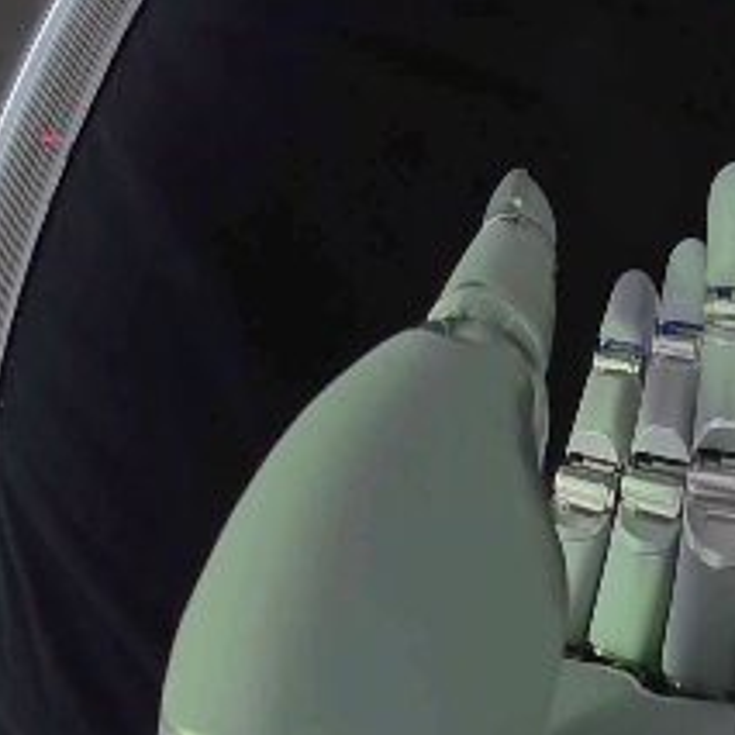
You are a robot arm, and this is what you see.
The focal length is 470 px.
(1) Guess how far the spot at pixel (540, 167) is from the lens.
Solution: around 23.0 inches
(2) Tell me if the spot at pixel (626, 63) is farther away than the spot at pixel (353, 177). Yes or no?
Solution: no
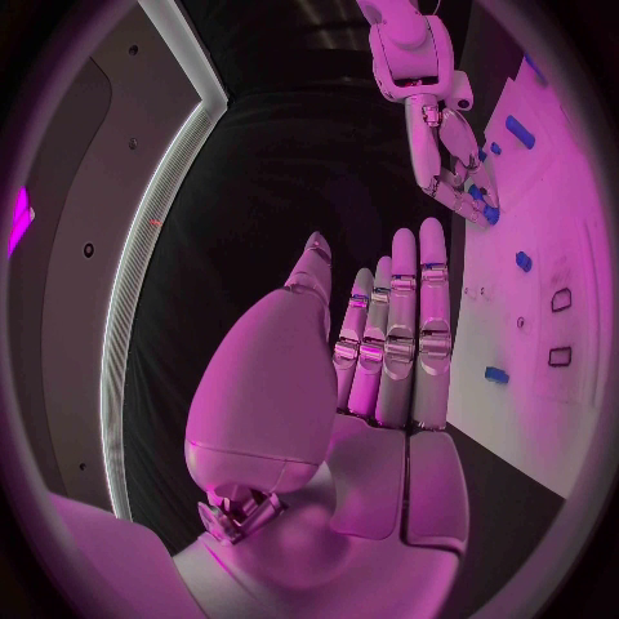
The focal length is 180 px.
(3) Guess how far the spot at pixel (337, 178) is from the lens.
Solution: around 25.6 inches
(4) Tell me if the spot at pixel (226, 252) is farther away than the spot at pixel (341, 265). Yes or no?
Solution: yes
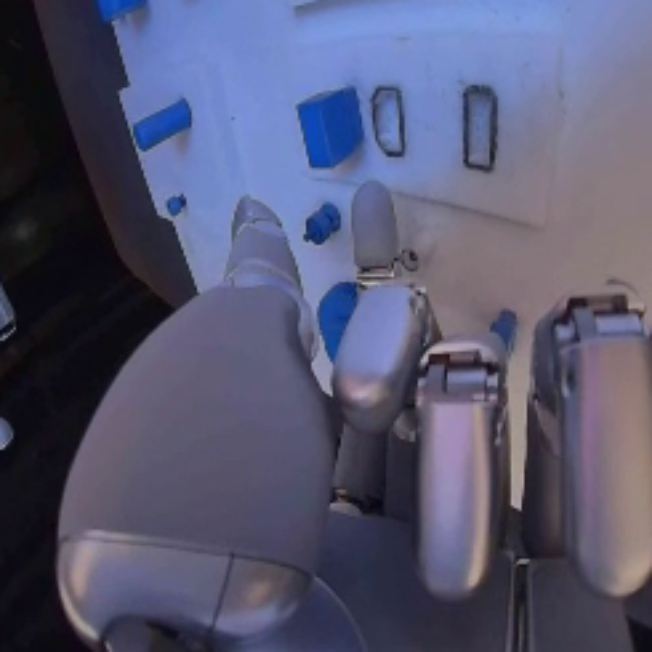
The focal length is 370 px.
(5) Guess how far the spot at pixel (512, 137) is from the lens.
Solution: around 4.2 inches
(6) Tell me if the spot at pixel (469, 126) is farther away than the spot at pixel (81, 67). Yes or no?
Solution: no
